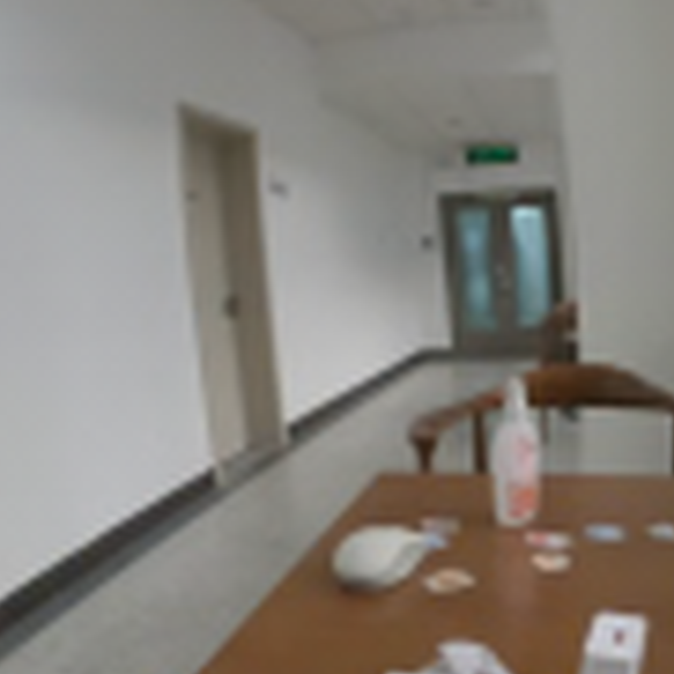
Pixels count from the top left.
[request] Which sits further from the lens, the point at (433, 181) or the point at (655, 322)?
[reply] point at (433, 181)
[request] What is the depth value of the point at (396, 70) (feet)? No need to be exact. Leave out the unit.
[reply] 17
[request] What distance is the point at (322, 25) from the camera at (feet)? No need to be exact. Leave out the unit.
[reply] 16
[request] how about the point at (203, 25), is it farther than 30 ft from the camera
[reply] No.
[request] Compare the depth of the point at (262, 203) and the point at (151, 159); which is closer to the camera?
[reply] point at (151, 159)
